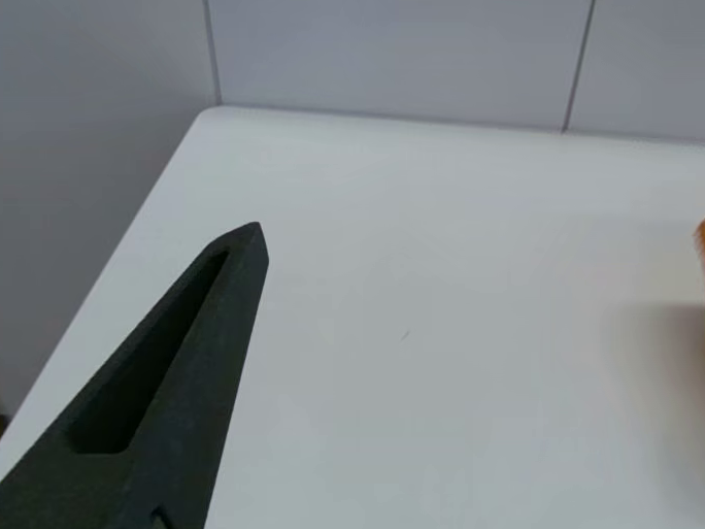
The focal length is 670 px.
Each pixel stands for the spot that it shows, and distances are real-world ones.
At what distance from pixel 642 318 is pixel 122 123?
0.60 metres

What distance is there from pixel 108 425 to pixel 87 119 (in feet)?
2.55

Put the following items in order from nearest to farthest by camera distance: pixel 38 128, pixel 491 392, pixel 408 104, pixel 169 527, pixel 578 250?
pixel 169 527 → pixel 491 392 → pixel 578 250 → pixel 408 104 → pixel 38 128

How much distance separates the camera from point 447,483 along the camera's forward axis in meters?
0.40

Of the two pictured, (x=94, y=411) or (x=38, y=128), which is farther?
(x=38, y=128)

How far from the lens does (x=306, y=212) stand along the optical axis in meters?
0.61

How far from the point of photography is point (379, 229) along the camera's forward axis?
1.944 ft

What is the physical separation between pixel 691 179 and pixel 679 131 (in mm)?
84

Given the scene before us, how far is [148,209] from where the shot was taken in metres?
0.61

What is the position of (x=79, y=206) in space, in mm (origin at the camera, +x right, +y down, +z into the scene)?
(-325, -70, 882)

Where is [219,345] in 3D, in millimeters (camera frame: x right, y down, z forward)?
(-19, 12, 101)

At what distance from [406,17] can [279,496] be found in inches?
19.05

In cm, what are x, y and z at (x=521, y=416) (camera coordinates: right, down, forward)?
(11.5, 10.3, 44.0)

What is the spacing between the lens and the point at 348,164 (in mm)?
672

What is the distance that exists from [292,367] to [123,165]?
46.3 cm

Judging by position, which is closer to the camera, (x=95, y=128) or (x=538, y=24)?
(x=538, y=24)

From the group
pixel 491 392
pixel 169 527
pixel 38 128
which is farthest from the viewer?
pixel 38 128

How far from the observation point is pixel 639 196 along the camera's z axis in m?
0.65

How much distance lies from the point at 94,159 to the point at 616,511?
0.69 m

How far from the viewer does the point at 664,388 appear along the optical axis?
455 millimetres

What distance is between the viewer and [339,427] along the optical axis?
1.427ft

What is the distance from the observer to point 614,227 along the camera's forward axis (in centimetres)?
60.3

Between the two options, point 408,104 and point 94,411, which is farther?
point 408,104
